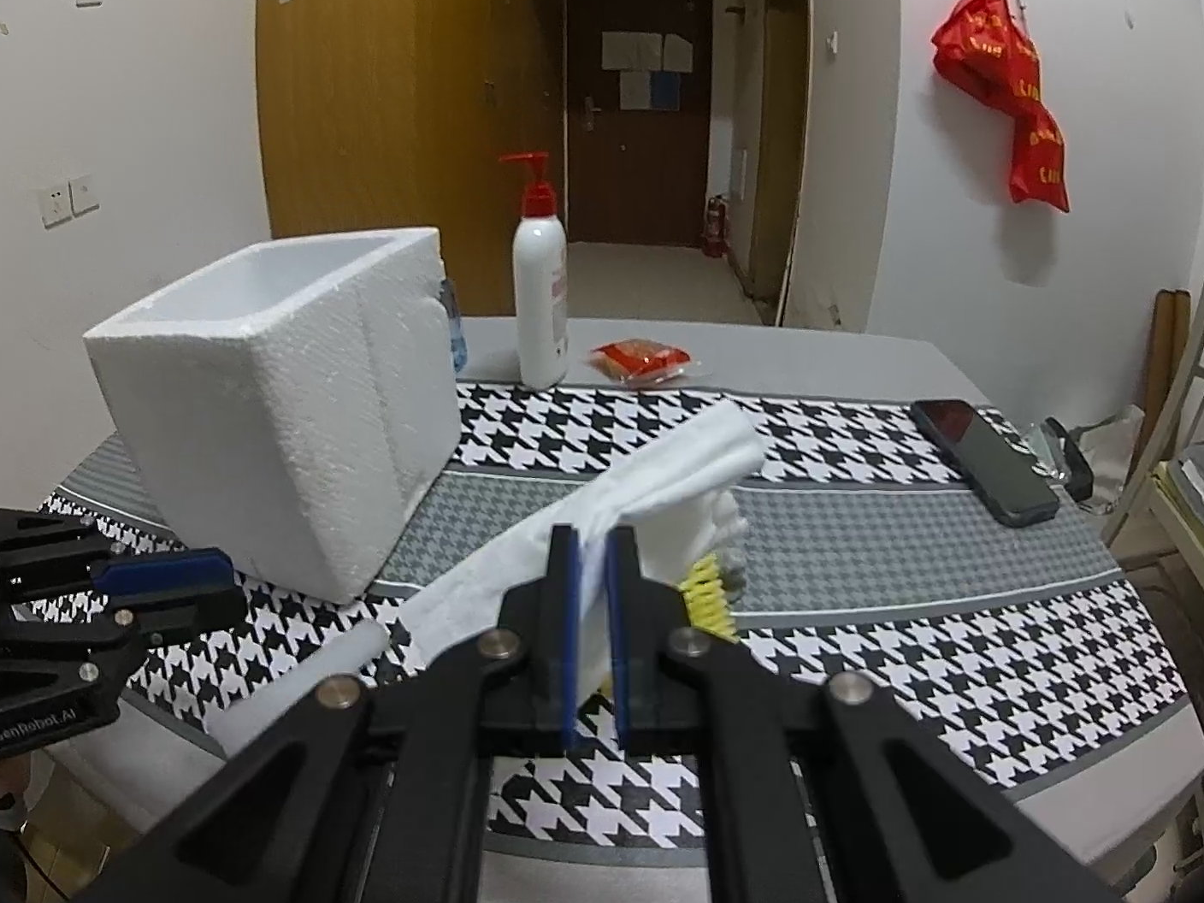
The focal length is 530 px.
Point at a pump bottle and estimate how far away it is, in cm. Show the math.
Location: (541, 286)
Edges: (512, 273), (566, 268)
Size in pixels = √((566 − 512)² + (273 − 268)²) = 54 px
Actual size ≈ 4.2 cm
Distance = focal length × actual size ÷ size in pixels = 530 × 4.2 ÷ 54 = 41.2 cm
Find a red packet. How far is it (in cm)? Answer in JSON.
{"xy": [642, 361], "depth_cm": 43.2}
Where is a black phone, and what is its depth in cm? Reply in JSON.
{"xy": [984, 461], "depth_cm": 31.8}
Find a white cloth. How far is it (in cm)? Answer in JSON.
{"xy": [659, 482], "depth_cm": 12.5}
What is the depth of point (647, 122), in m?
3.188
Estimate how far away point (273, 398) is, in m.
0.172
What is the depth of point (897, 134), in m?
0.963
